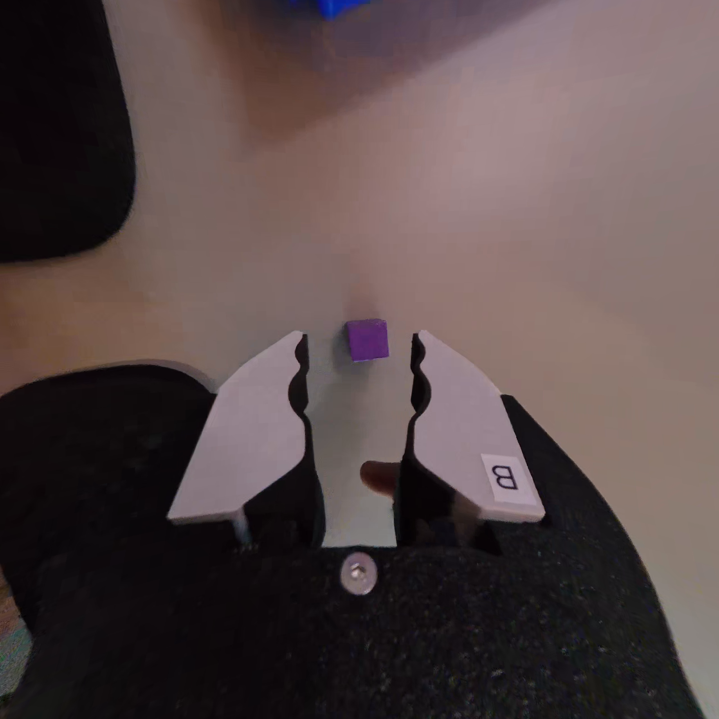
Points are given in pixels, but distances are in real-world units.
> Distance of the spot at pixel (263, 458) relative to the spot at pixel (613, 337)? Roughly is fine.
It comes to 0.23 metres.
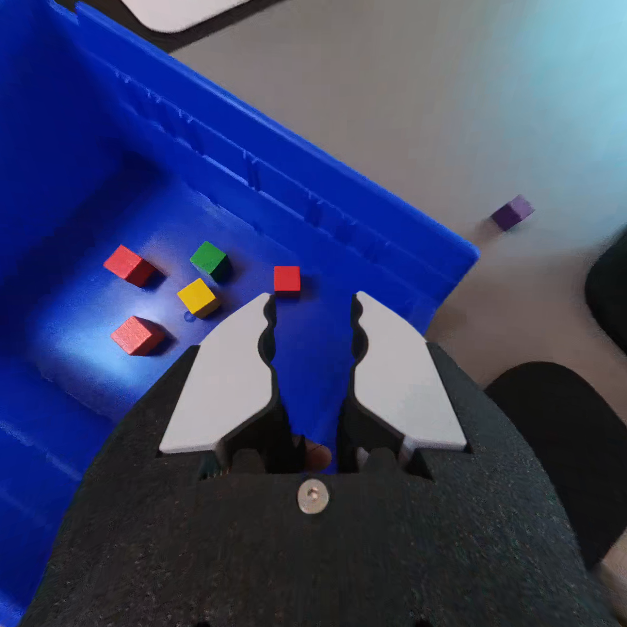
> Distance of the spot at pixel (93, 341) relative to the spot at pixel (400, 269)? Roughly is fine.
It comes to 0.23 metres.
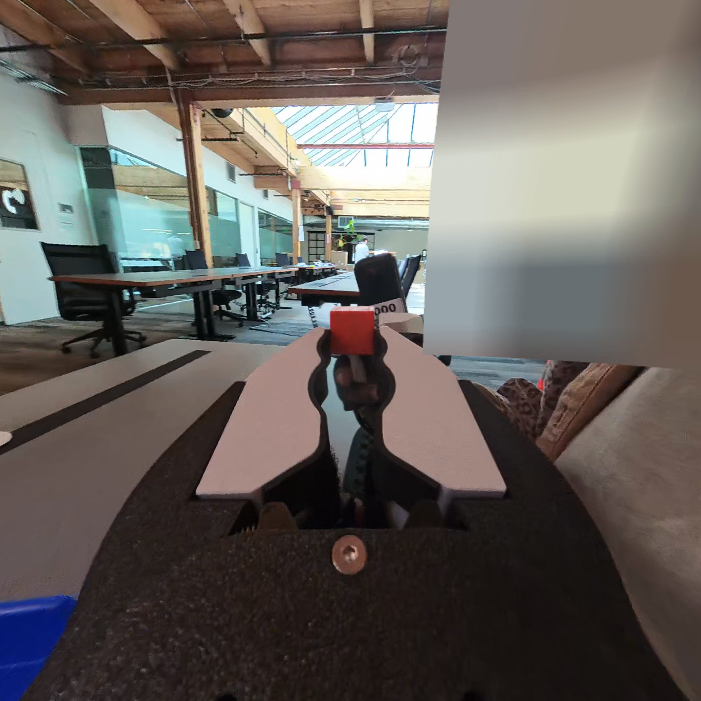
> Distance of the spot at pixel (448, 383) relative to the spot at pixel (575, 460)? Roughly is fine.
It comes to 0.24 metres.
